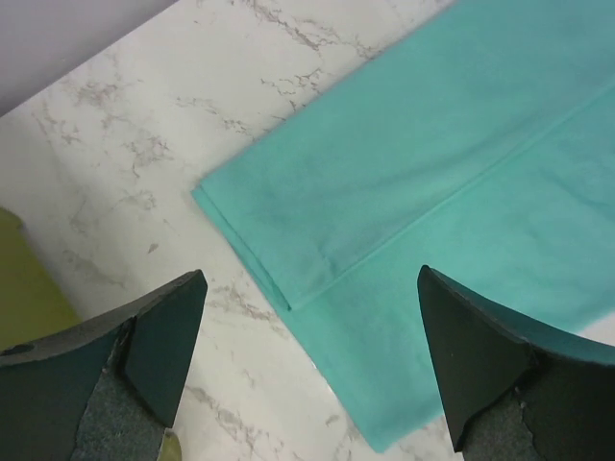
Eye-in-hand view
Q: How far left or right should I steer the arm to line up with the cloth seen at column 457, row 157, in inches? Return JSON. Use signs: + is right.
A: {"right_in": 5.1}
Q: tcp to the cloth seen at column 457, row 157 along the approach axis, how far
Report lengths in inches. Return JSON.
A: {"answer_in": 7.1}
